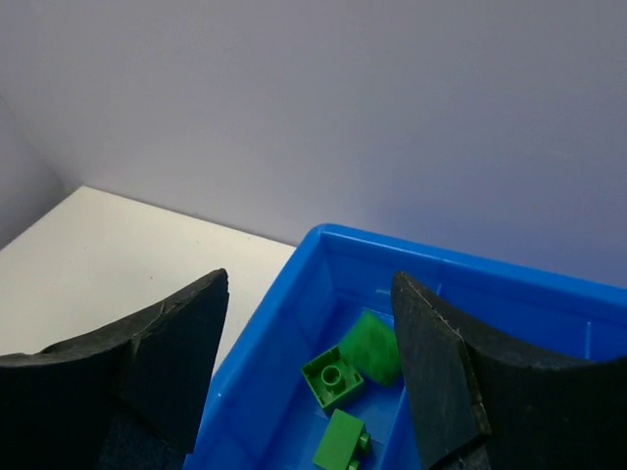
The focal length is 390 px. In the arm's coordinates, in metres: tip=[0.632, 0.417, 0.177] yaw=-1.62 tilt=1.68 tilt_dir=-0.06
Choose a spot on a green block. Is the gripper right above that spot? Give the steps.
Green block: at (345, 443)
Spot straight below the gripper: (349, 420)
Offset right in the picture ≈ 0.000 m
Offset up in the picture ≈ -0.022 m
Picture right, in the arm's axes = (cos(yaw), sin(yaw)) = (cos(-1.62), sin(-1.62)) = (-0.049, -0.999)
Picture up, in the arm's axes = (-sin(yaw), cos(yaw)) = (0.999, -0.049)
Move = offset right × picture right + offset up × picture up = 0.000 × (-0.049, -0.999) + (-0.022) × (0.999, -0.049) = (-0.022, 0.001) m
Goal = tip + move = (0.632, 0.417) + (-0.022, 0.001) = (0.610, 0.418) m
Distance to move = √((-0.022)² + 0.001²) = 0.022 m
Lined up (within 0.02 m)? 0.022 ≥ 0.02, so no
